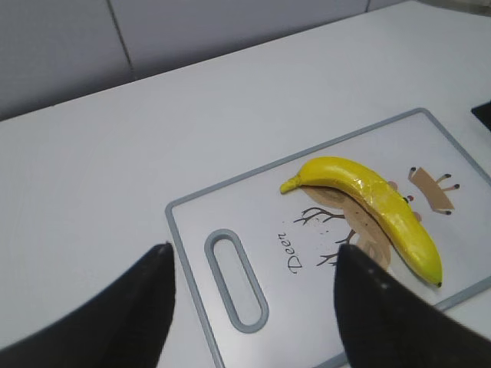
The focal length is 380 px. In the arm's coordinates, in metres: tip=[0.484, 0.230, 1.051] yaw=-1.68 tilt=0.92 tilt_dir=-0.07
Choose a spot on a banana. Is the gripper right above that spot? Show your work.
Banana: pixel (338, 172)
Spot straight below the gripper: (266, 366)
Error right in the picture ≈ 0.085 m
Error up in the picture ≈ 0.189 m
Picture right, in the arm's axes = (cos(yaw), sin(yaw)) = (cos(-1.68), sin(-1.68)) = (-0.109, -0.994)
Picture up, in the arm's axes = (-sin(yaw), cos(yaw)) = (0.994, -0.109)
Move = error right * picture right + error up * picture up = 0.085 * (-0.109, -0.994) + 0.189 * (0.994, -0.109) = (0.179, -0.105) m
New position = tip + move = (0.484, 0.230) + (0.179, -0.105) = (0.663, 0.125) m
Distance to move = sqrt(0.179^2 + (-0.105)^2) = 0.208 m
Lined up (within 0.02 m)? 0.208 >= 0.02, so no
